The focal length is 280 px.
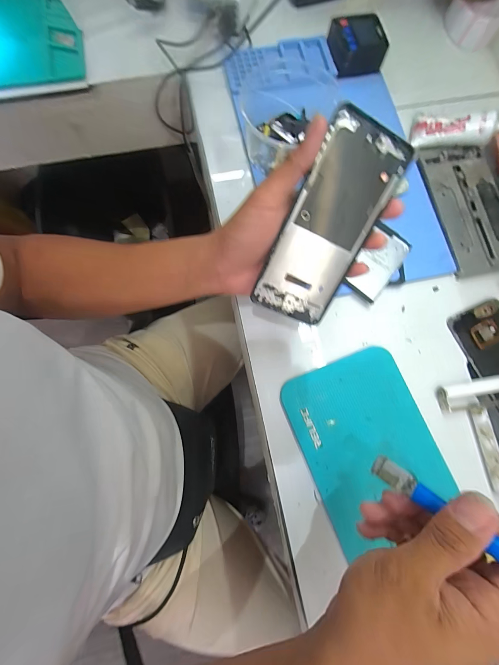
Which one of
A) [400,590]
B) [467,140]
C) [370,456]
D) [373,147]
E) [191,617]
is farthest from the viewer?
[191,617]

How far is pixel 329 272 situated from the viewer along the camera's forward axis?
25.2cm

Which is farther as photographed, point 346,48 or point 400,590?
point 346,48

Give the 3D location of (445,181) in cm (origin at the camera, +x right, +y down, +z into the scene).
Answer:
(25.8, -19.9, 37.1)

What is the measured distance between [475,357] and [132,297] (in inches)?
15.63

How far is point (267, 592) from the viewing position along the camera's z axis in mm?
464

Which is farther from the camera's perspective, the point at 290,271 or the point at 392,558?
the point at 290,271

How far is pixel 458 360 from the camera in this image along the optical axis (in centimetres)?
33.2

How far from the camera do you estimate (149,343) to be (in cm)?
49.4

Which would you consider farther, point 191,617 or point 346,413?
point 191,617

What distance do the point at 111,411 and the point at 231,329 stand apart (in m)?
0.308

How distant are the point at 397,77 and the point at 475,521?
69.5cm

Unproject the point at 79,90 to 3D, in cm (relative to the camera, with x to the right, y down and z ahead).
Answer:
(-23.6, -33.7, 39.3)

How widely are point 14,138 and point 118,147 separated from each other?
0.475 feet

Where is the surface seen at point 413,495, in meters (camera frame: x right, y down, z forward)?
(0.111, 0.110, 0.191)

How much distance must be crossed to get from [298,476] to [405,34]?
73.5cm

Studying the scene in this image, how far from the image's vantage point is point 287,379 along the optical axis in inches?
12.65

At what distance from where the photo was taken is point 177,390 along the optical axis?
0.495m

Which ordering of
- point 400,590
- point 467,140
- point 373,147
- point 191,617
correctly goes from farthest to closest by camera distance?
point 191,617 → point 467,140 → point 373,147 → point 400,590

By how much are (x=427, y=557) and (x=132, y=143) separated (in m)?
0.638

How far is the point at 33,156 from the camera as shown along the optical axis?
0.458 m

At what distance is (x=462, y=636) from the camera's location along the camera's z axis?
14.7 cm

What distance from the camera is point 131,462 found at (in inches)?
10.97
